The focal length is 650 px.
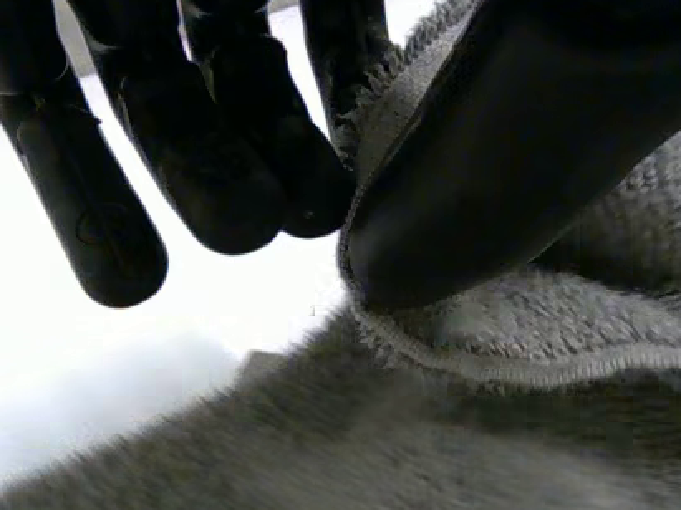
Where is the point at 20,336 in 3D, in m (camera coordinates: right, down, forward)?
(-0.147, 0.038, 0.290)

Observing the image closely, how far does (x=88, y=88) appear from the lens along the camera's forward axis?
623mm

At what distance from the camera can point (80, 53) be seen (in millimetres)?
652

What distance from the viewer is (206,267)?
319mm

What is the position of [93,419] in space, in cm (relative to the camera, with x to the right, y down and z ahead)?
(-9.3, 6.2, 23.8)

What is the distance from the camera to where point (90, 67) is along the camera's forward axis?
2.162ft

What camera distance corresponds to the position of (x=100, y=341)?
0.916 feet

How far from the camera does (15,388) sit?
0.260m

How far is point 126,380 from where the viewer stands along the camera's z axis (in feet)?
0.839

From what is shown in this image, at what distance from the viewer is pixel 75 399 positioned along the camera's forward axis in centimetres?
25.0

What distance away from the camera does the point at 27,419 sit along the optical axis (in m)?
0.242

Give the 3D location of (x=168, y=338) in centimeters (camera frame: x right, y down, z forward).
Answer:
(-7.4, 3.6, 27.5)
